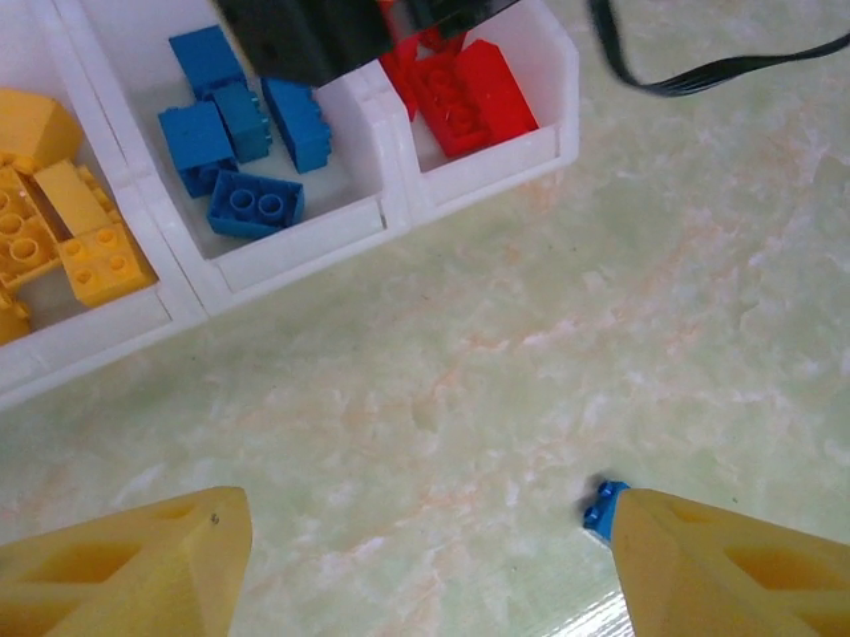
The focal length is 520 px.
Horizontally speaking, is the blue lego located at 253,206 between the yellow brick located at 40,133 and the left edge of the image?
no
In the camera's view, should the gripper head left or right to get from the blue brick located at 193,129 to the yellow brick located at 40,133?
left
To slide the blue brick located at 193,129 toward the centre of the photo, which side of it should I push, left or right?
left
